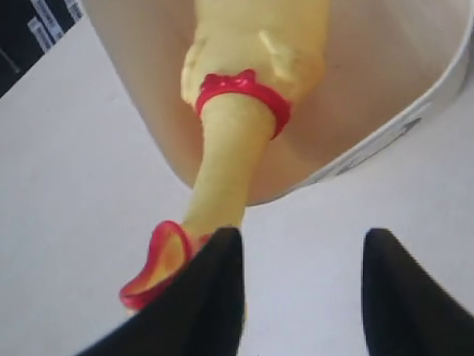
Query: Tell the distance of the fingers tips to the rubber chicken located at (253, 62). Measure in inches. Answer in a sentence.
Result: Right now, the rubber chicken located at (253, 62) is 6.7 inches from the gripper tips.
